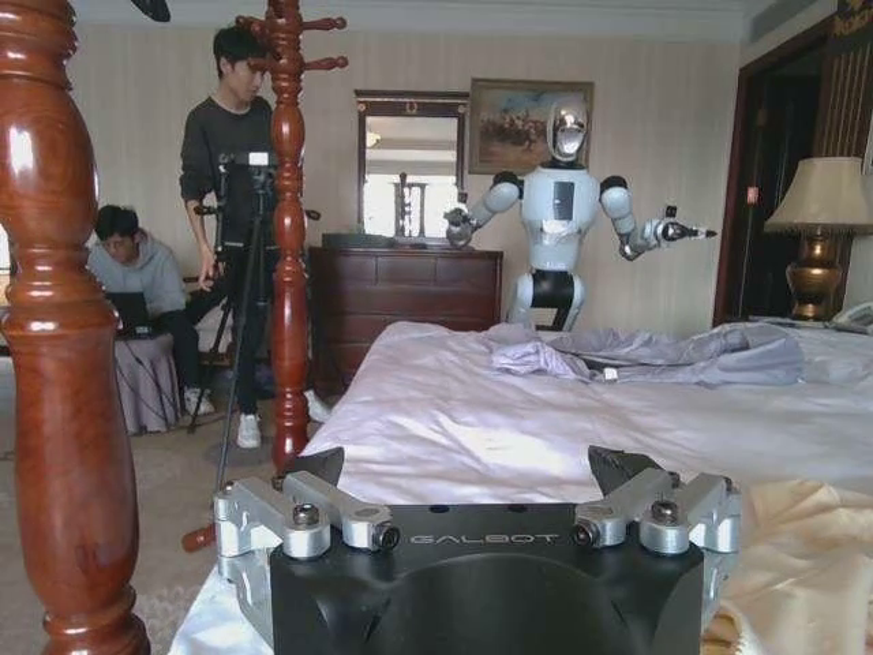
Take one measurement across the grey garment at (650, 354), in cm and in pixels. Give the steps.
Real size ≈ 70.5 cm
Edges: (491, 354), (802, 354)
Size in the image = 802 - 491 = 311 px
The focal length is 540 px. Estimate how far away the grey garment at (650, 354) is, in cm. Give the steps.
Depth = focal length × real size / size in the image = 540 × 70.5 / 311 = 122.4 cm
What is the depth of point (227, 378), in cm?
314.6
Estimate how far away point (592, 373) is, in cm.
123.8
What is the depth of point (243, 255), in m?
2.288
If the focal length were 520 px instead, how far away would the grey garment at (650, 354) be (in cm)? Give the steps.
Depth = focal length × real size / size in the image = 520 × 70.5 / 311 = 117.9 cm
